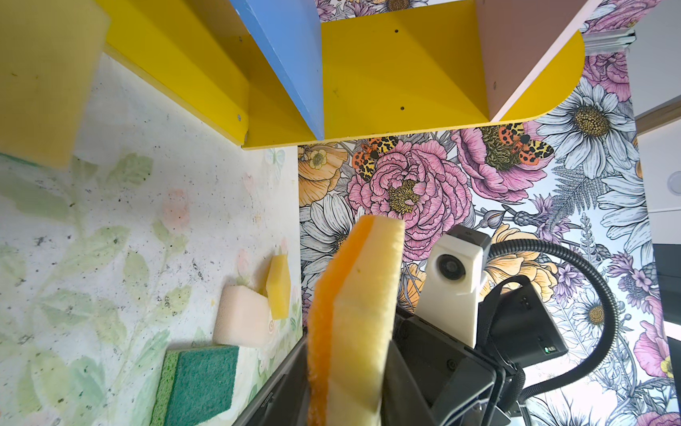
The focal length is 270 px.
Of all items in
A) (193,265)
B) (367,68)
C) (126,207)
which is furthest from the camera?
(367,68)

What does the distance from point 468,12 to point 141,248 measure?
539 mm

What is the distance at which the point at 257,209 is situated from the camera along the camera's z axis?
0.505 m

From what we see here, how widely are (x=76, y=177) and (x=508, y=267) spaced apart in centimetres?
86.8

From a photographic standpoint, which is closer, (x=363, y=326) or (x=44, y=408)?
(x=363, y=326)

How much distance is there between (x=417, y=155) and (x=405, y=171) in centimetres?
6.0

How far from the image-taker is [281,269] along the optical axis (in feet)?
1.693

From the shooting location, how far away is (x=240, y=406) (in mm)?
421

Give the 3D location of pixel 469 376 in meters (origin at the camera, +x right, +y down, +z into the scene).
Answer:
(0.083, 0.097, 0.173)

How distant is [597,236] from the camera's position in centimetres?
70.9

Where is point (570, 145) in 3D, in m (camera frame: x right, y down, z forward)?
(0.647, -0.178, 0.732)

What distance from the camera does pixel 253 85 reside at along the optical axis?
18.32 inches

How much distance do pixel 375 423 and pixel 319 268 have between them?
761 millimetres

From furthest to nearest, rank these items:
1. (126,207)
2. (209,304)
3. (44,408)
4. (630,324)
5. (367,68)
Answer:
(630,324), (367,68), (209,304), (126,207), (44,408)

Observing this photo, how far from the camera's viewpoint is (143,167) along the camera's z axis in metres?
0.271

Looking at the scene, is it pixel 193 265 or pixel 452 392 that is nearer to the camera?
pixel 452 392

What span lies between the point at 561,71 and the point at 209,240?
0.552 m

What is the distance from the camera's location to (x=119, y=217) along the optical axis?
0.244 metres

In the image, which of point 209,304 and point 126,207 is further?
point 209,304

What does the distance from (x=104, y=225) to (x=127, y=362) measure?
0.377 ft

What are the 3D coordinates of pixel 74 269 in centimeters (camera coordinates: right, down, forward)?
(-19.8, 3.9, 20.9)

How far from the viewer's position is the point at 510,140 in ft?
2.491

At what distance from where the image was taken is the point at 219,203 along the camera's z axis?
39.2 centimetres
